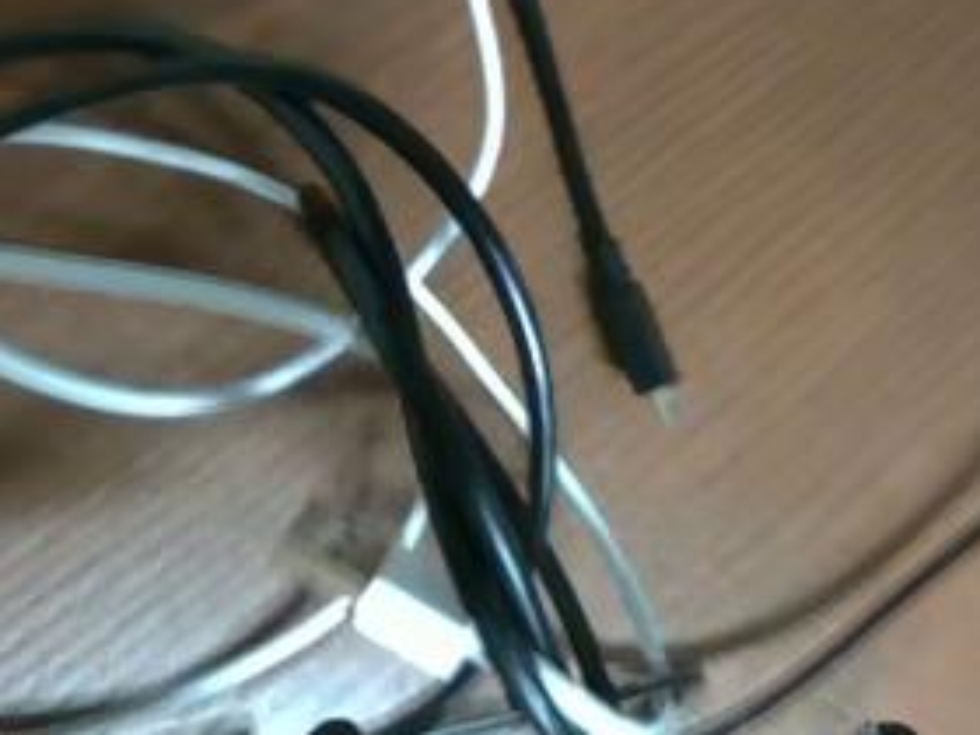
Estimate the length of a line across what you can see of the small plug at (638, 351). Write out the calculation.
Real size: about 3.8 cm
Opposite edges: (596, 248), (667, 419)
Size in pixels = sqrt((667 - 596)^2 + (419 - 248)^2) = 185 px
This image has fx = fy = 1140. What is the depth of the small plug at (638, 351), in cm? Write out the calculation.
Depth = focal length * real size / size in pixels = 1140 * 3.8 / 185 = 23.4 cm
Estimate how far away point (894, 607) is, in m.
0.26
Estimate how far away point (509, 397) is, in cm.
21.6
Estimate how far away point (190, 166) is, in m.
0.19
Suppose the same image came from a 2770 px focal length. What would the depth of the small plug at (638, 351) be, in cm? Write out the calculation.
Depth = focal length * real size / size in pixels = 2770 * 3.8 / 185 = 56.9 cm
